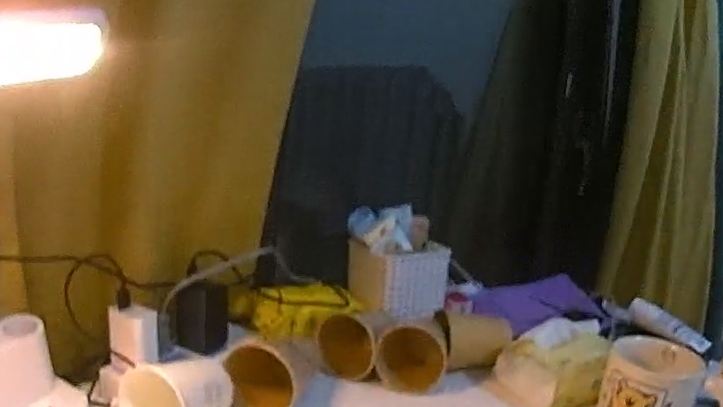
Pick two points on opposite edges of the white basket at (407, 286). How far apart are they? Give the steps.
Real size ≈ 12.4 cm
Opposite edges: (348, 277), (447, 281)
Size in pixels = √((447 − 348)² + (281 − 277)²) = 99 px
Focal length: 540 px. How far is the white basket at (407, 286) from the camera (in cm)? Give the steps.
Distance = focal length × real size ÷ size in pixels = 540 × 12.4 ÷ 99 = 67.6 cm
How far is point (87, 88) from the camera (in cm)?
39.2
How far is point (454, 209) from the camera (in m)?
1.26
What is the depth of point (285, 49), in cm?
49.5
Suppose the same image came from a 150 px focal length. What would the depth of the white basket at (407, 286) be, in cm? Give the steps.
Distance = focal length × real size ÷ size in pixels = 150 × 12.4 ÷ 99 = 18.8 cm
